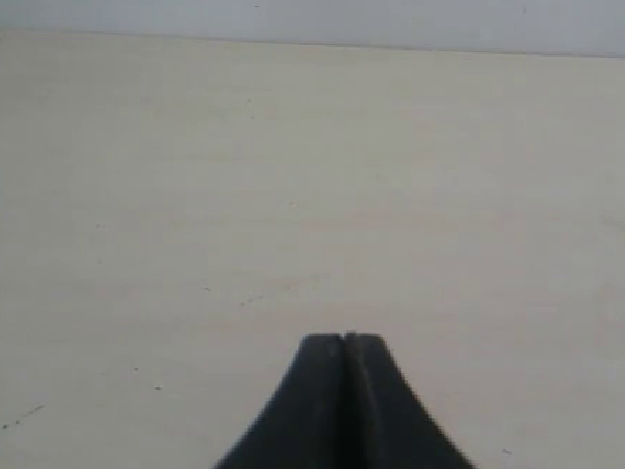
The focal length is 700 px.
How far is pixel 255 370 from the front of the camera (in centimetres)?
34.3

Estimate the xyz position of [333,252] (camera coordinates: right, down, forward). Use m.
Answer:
(0.013, 0.011, 0.416)

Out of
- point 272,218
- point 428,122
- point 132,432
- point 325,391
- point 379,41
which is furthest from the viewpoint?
point 379,41

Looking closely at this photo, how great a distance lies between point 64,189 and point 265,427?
1.334ft

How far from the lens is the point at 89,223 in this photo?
0.43 m

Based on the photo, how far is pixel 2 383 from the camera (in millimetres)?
334

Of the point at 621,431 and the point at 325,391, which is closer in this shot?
the point at 325,391

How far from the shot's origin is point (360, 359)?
105 mm

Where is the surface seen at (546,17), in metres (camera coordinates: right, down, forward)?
(0.231, -0.214, 0.673)

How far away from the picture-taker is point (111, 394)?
0.33m

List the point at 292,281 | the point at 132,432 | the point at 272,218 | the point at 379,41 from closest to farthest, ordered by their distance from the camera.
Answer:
the point at 132,432 → the point at 292,281 → the point at 272,218 → the point at 379,41

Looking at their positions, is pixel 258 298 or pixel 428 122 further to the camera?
pixel 428 122

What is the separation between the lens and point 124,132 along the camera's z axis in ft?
1.71

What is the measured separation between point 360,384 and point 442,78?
562 millimetres

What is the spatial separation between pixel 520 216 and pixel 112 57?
15.22 inches

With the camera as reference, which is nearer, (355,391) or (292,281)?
(355,391)

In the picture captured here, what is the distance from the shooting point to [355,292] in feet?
1.28

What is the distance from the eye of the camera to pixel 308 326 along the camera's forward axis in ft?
1.21

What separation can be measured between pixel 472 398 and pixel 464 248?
4.54 inches

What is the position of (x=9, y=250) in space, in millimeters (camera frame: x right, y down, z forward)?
(-172, 8, 409)

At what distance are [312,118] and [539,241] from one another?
20.9cm

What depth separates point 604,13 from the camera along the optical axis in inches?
26.47

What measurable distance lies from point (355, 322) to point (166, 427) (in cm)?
10.9
